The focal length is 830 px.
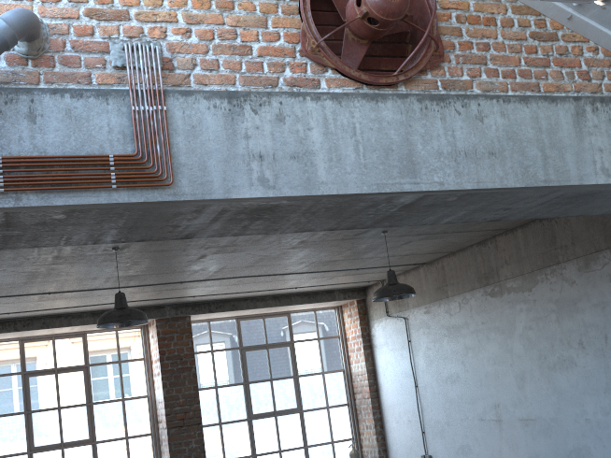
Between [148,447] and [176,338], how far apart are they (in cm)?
184

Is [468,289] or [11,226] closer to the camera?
[11,226]

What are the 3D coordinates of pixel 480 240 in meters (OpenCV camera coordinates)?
(2.31, 0.15, 10.82)

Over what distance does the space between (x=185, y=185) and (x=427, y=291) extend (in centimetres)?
791

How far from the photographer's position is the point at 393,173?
5282 mm

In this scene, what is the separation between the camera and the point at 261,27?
5.31 m

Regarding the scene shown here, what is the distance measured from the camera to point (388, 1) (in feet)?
17.3

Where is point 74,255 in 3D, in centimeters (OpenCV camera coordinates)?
(-228, 26, 826)

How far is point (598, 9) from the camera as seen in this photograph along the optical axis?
19.6 ft

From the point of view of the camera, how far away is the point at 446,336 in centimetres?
1177

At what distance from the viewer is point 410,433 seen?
42.4ft

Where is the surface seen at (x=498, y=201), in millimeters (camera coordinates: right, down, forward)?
(1407, -201, 5998)

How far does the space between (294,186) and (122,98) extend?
3.65ft

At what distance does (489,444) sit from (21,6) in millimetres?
8388

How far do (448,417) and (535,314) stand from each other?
2.71 m

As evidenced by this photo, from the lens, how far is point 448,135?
217 inches

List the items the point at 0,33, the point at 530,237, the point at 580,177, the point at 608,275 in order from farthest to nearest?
the point at 530,237 > the point at 608,275 > the point at 580,177 > the point at 0,33

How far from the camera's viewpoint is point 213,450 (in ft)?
44.4

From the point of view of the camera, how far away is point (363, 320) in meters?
14.1

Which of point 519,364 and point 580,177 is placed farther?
point 519,364

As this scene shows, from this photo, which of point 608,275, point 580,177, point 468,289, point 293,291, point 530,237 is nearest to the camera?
point 580,177

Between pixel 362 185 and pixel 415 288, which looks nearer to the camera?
pixel 362 185

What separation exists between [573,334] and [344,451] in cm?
623
